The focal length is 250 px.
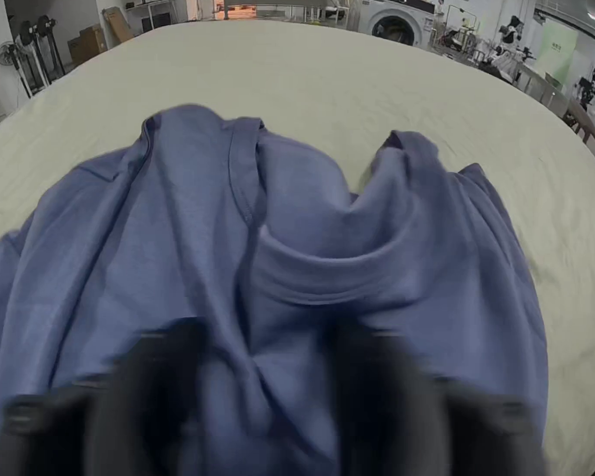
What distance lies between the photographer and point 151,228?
14.9 centimetres

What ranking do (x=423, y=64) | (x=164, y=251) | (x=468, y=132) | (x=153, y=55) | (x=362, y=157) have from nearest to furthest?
(x=164, y=251), (x=362, y=157), (x=468, y=132), (x=153, y=55), (x=423, y=64)

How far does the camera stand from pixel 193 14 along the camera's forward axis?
386.6cm

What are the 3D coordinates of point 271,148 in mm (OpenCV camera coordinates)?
(-19, -69, 179)

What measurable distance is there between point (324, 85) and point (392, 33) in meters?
1.909

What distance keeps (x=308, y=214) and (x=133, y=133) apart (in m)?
0.180

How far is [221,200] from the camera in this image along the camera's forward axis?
161mm

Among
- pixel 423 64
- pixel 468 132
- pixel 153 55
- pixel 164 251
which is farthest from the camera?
pixel 423 64

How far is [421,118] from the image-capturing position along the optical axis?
24.9 centimetres

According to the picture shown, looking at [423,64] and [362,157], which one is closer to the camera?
[362,157]

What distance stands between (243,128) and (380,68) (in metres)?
0.332

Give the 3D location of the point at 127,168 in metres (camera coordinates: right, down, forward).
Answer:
(-0.134, -0.053, 0.157)

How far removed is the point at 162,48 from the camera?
370 millimetres

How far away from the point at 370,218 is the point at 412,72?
41.8 cm

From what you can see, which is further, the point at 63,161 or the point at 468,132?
the point at 468,132

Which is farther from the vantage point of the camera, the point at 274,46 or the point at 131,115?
the point at 274,46

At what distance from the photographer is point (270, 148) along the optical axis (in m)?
0.178

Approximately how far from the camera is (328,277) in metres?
0.139

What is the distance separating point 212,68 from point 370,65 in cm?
27.6

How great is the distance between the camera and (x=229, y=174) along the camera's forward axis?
0.167 metres

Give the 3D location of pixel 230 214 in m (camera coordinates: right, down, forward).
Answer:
(-0.045, -0.015, 0.160)

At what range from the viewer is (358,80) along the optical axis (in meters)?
0.296

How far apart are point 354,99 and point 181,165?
0.683 feet
